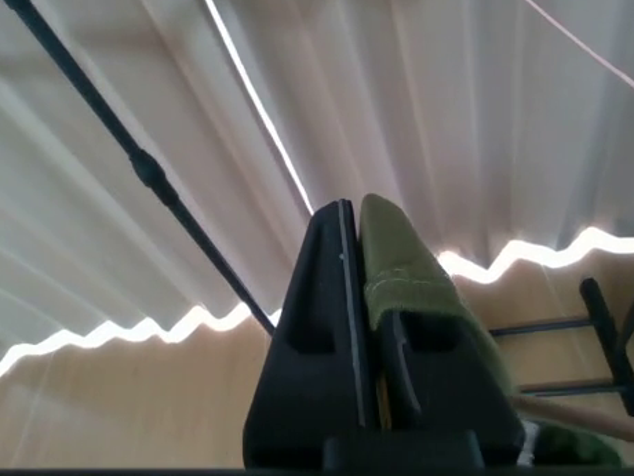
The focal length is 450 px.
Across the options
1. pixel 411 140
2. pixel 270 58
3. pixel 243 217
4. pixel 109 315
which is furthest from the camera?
pixel 109 315

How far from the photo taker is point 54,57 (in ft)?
1.577

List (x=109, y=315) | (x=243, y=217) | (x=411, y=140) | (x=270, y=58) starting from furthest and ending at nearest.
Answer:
1. (x=109, y=315)
2. (x=243, y=217)
3. (x=411, y=140)
4. (x=270, y=58)

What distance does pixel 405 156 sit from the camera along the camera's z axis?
0.892 m

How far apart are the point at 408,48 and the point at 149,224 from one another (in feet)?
2.226

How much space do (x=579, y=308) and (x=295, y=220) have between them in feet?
2.322

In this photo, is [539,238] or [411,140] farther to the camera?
[539,238]

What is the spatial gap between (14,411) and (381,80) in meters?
1.530

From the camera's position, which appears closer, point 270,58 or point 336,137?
point 270,58

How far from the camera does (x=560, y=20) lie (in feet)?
2.249

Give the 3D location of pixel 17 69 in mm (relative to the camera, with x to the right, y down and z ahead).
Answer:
(-490, -276, 735)

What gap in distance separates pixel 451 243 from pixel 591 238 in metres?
0.342

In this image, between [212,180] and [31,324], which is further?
[31,324]

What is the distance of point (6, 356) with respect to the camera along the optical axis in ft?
5.207

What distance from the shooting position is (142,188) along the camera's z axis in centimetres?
97.1

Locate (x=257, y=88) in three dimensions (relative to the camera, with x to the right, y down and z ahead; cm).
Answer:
(-10.0, -25.2, 76.0)

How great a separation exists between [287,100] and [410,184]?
321 mm

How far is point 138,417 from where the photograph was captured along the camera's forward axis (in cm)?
129.8

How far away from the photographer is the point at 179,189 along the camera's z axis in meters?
0.950

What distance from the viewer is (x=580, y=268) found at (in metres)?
1.112

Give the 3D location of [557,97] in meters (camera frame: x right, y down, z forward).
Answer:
(0.426, -0.249, 0.783)

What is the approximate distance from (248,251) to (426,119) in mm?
537

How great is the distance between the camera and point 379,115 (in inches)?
32.02
